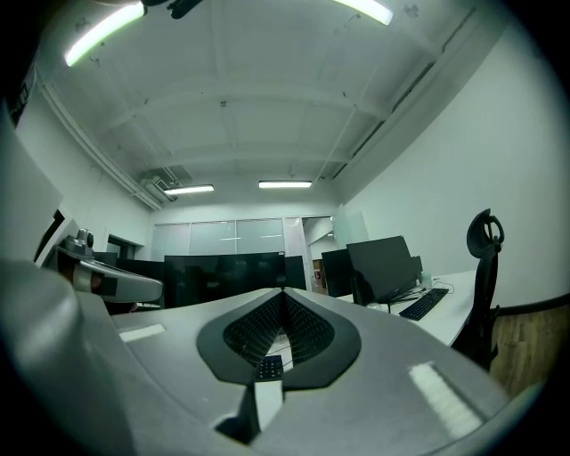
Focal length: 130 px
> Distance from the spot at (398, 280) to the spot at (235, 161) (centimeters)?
352 cm
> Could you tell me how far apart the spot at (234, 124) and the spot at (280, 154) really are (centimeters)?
111 cm
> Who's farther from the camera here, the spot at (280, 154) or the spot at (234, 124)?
The spot at (280, 154)
